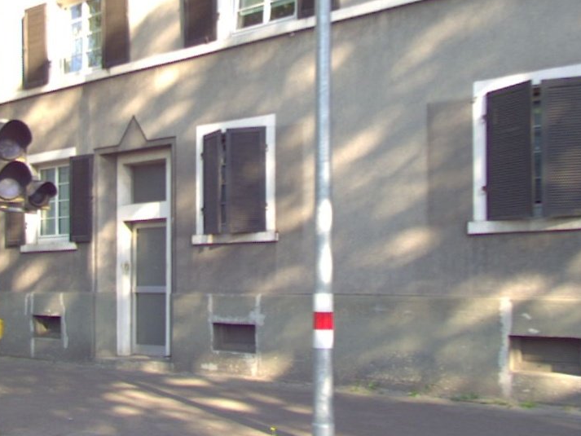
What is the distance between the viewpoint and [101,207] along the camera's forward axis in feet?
43.9

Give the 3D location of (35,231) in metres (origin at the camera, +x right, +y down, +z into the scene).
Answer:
(-4.67, 0.24, 14.44)

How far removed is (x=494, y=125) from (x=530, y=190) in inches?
34.7

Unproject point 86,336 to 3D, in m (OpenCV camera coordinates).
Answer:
(-3.41, 1.92, 13.24)

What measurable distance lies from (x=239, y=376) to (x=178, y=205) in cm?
272

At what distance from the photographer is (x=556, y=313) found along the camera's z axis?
30.0 ft

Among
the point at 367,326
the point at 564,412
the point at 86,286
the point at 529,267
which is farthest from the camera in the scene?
the point at 86,286

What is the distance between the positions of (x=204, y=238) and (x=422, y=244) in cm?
340

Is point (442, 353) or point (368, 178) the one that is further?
point (368, 178)

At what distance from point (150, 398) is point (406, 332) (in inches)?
127

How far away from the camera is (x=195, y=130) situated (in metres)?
12.3

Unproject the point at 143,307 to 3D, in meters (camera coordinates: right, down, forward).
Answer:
(-2.47, 1.45, 13.33)

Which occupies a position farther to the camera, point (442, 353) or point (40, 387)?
point (40, 387)

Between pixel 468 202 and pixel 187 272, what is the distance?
14.5 feet

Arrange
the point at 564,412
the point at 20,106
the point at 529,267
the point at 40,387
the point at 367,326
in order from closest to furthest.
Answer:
the point at 564,412 → the point at 529,267 → the point at 367,326 → the point at 40,387 → the point at 20,106

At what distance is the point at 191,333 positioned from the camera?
12.0m

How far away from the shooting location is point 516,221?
30.8ft

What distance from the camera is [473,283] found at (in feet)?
31.8

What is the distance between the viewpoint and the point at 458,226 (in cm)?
984

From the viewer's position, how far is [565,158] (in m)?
9.07

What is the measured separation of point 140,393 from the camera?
33.6 feet

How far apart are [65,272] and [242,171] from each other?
418cm

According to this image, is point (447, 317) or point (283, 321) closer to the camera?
point (447, 317)
